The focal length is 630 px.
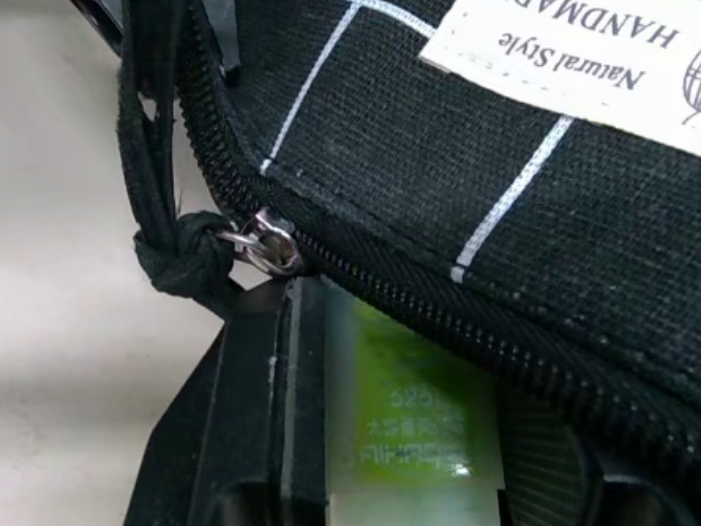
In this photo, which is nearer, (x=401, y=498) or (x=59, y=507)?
(x=401, y=498)

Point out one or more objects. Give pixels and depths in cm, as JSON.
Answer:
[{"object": "highlighter", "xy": [411, 444], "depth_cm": 7.8}]

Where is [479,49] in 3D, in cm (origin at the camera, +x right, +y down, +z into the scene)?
(1.7, -2.9, 8.4)

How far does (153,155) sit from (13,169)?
0.096 metres

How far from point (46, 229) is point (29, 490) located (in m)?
0.062

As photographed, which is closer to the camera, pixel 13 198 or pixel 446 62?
pixel 446 62

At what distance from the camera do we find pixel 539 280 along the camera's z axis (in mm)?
71

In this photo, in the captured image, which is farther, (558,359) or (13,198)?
(13,198)

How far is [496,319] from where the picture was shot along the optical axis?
0.073m

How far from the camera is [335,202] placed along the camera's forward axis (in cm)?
8.5

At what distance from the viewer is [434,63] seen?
86 millimetres

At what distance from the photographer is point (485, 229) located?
0.075 m

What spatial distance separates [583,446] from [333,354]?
3.1 centimetres

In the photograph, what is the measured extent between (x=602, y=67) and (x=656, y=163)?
0.60 inches

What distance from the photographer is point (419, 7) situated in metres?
0.090

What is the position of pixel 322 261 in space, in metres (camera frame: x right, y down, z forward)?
(-0.004, 0.000, 0.082)

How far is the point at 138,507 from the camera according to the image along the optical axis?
0.061m

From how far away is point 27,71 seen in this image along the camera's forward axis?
0.560ft
